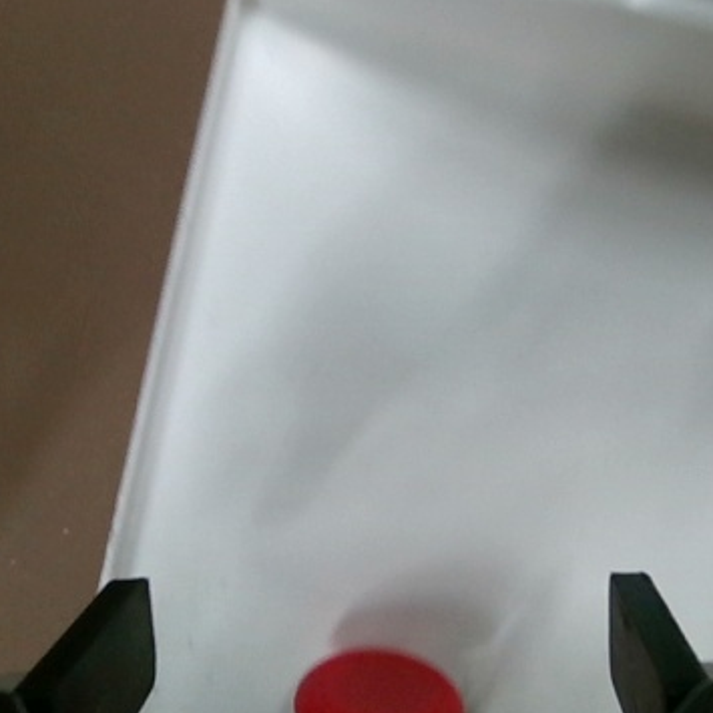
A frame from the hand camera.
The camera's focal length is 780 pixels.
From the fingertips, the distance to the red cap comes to 6.5 cm.
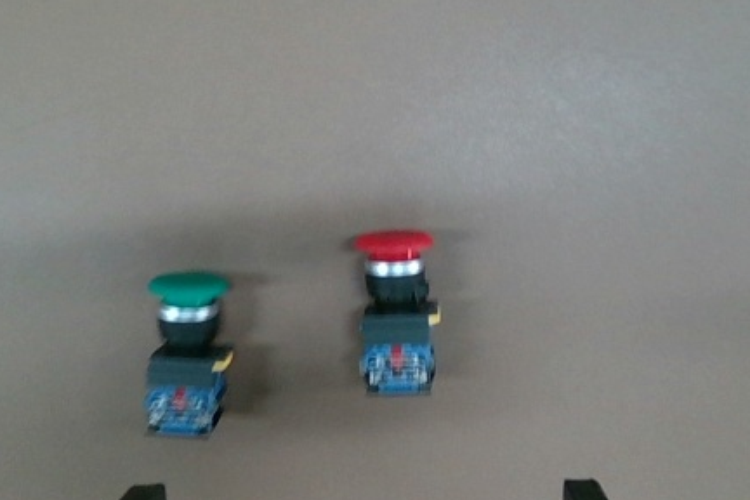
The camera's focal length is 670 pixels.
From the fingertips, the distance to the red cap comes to 17.3 cm.
